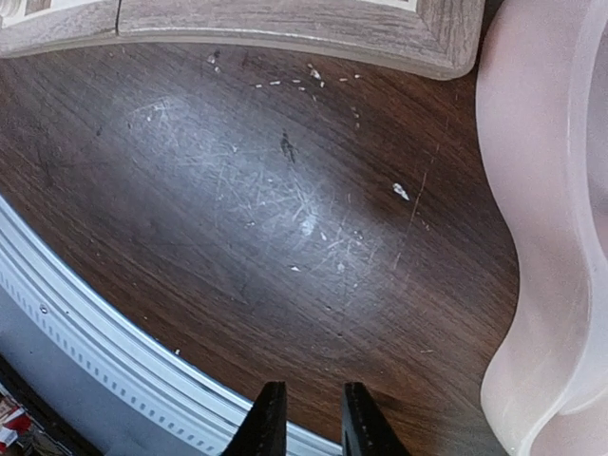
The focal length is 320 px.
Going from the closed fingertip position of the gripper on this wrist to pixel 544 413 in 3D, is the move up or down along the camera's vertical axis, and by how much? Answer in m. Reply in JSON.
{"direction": "down", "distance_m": 0.037}

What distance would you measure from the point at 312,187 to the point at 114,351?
0.22 metres

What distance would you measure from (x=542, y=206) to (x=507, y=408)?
0.12 m

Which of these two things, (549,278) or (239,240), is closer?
(549,278)

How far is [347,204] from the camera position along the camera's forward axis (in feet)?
0.47

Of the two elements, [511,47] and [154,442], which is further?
[154,442]

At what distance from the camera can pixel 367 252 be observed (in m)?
0.15

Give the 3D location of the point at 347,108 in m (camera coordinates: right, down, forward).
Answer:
(0.016, -0.049, 0.128)

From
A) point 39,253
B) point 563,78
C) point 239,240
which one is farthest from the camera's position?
point 39,253

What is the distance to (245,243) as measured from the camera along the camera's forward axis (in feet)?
0.53

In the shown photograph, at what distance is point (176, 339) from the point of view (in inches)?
7.92

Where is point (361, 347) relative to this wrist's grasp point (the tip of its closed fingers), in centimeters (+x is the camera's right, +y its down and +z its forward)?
(2.8, 1.4, 8.0)

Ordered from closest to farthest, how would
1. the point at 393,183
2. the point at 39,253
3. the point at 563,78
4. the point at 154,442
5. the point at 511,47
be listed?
the point at 563,78, the point at 511,47, the point at 393,183, the point at 39,253, the point at 154,442

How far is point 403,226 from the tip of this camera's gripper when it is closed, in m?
0.08

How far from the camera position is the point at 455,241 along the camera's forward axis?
13.9 centimetres

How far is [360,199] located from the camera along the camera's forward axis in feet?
0.46

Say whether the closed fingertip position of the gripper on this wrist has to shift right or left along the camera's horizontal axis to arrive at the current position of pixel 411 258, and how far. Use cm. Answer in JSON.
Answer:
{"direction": "right", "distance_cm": 4.7}

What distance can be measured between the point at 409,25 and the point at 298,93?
5.6 centimetres

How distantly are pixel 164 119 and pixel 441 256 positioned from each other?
0.15 metres

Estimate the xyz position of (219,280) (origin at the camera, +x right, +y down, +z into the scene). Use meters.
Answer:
(-0.049, 0.031, 0.173)

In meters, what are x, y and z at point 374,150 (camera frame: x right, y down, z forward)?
(0.028, -0.032, 0.132)

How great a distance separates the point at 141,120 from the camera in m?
0.15

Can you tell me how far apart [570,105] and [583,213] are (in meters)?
0.03

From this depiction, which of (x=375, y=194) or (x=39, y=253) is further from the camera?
(x=39, y=253)

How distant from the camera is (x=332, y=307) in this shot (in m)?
0.17

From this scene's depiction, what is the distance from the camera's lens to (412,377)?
0.17m

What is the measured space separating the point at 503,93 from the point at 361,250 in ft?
0.30
